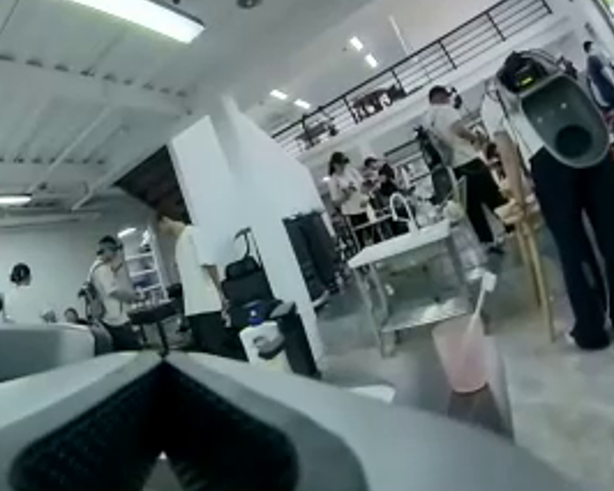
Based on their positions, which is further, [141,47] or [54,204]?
[54,204]

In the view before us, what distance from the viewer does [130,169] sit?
139.56 inches

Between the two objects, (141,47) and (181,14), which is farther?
(141,47)

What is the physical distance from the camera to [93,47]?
176.6 centimetres

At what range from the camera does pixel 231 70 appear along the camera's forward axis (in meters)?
2.807

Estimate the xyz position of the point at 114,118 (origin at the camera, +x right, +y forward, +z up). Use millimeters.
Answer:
(-1763, 2776, 1203)

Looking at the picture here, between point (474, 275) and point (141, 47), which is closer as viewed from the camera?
point (141, 47)

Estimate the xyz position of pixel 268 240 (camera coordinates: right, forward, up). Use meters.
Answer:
(-0.316, 3.020, 0.036)

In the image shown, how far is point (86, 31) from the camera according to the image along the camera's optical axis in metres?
1.593

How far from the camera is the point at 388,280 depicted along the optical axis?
2.869 m

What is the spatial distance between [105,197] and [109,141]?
3.590 ft

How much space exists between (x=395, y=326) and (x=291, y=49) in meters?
2.222

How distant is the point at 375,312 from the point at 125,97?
2.593 metres

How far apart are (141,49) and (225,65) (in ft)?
2.934

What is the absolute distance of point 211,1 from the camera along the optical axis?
6.348ft

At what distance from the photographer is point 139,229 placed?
4.250 meters

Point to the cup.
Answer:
(469, 353)

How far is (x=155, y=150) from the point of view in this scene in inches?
142.34
